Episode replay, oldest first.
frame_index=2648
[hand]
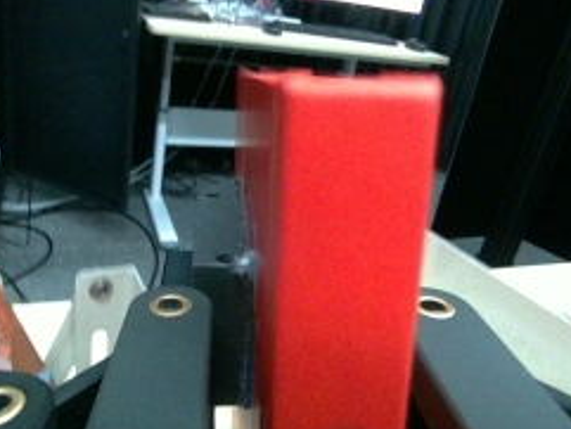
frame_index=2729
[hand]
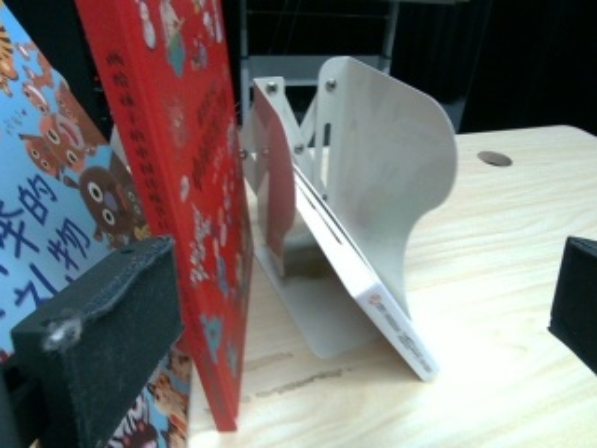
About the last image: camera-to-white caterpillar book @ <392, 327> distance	0.24 meters
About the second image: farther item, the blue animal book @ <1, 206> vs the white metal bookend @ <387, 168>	The white metal bookend
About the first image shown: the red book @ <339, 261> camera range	0.06 meters
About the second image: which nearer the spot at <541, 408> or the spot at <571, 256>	The spot at <571, 256>
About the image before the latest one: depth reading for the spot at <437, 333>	0.07 meters
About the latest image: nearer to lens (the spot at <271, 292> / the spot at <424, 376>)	The spot at <424, 376>
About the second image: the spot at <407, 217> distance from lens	0.28 meters
